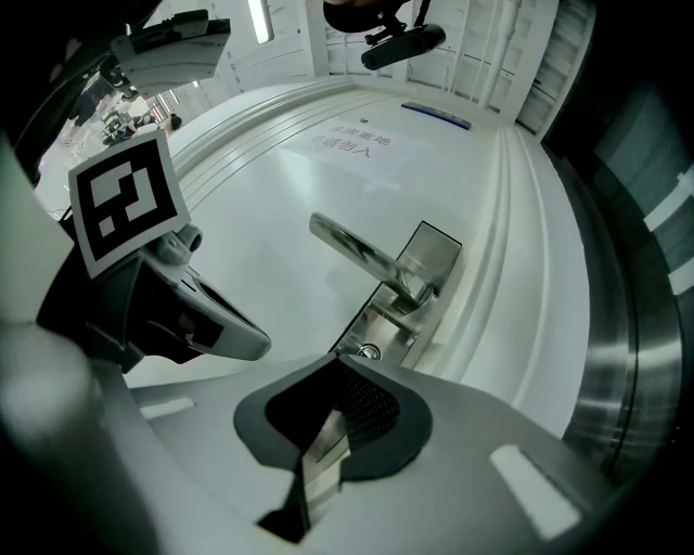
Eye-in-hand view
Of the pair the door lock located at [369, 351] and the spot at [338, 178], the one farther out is the spot at [338, 178].
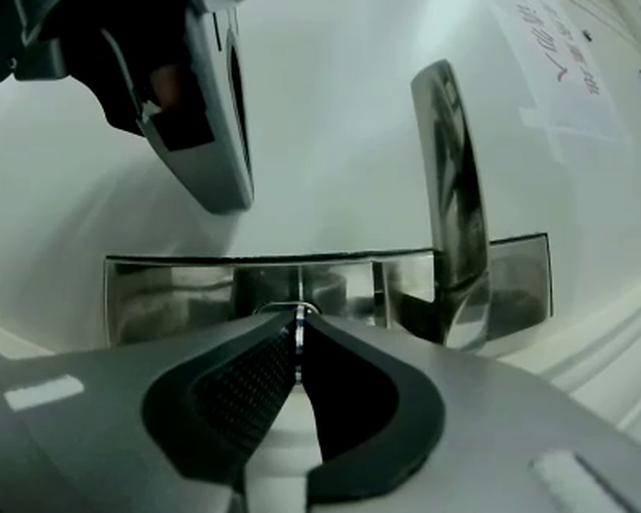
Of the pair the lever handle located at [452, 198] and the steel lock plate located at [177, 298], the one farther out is the steel lock plate.
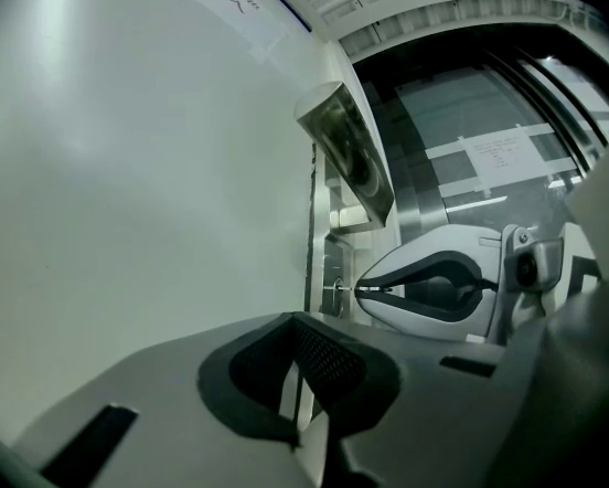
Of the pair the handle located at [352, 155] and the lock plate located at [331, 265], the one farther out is the lock plate.
